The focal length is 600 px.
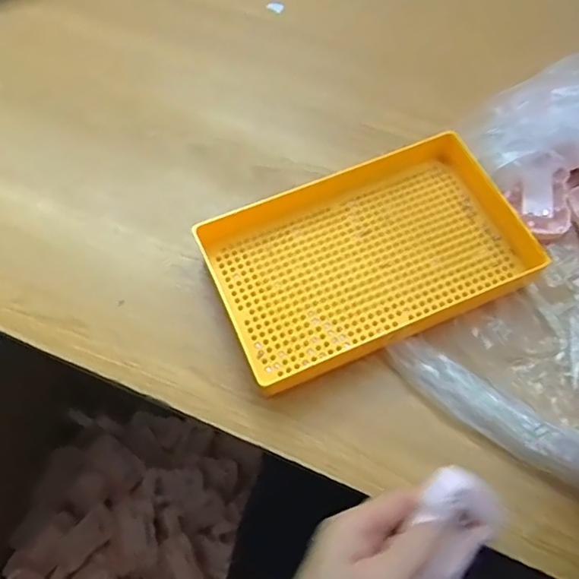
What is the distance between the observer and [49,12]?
2.205ft

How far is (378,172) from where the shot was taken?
54.5cm

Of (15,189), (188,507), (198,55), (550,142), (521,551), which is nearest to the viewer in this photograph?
(521,551)

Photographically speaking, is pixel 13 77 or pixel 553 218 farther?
pixel 13 77

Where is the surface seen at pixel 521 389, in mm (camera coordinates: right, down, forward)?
(178, 77, 464)

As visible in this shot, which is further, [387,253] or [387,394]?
[387,253]

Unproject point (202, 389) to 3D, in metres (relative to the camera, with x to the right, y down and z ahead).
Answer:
(-0.067, 0.077, 0.465)

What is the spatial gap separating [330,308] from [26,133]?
0.352 m

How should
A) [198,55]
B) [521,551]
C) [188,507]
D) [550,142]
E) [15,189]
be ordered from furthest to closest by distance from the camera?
[188,507], [198,55], [15,189], [550,142], [521,551]

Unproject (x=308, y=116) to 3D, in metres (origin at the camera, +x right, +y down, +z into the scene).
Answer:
(0.019, -0.170, 0.594)

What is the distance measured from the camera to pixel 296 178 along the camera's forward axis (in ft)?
1.822

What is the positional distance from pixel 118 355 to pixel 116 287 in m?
0.067

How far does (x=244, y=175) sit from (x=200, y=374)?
0.646 ft

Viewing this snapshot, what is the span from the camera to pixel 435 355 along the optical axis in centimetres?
45.7

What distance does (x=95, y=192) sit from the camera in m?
0.561

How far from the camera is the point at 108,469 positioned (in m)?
0.933

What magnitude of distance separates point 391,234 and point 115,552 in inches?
24.33

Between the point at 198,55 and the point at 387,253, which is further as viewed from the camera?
the point at 198,55

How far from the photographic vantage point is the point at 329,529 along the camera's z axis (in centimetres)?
36.8

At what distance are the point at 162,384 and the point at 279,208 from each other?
18.2 centimetres

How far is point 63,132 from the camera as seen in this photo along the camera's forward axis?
1.938 ft

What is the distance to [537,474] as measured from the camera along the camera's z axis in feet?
1.418

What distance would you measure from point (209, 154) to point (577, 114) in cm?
32.4
